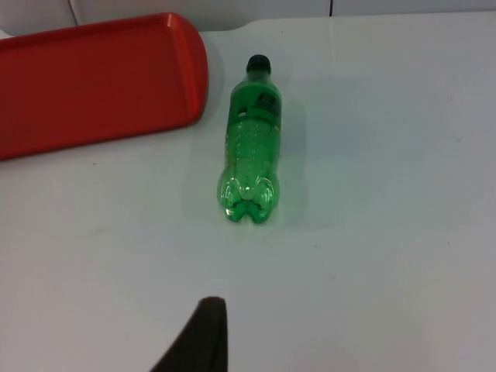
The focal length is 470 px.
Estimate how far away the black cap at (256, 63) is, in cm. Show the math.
Real size ≈ 2.7 cm
Edges: (248, 63), (270, 64)
Size in the image = √((270 - 248)² + (64 - 63)²) = 22 px
Depth = focal length × real size / size in the image = 470 × 2.7 / 22 = 57.7 cm
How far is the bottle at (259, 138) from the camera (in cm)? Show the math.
Real size ≈ 5.8 cm
Edges: (225, 138), (280, 139)
Size in the image = √((280 - 225)² + (139 - 138)²) = 55 px
Depth = focal length × real size / size in the image = 470 × 5.8 / 55 = 49.6 cm
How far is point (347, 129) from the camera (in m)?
0.57
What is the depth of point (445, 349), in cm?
39.3
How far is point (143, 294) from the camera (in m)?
0.44
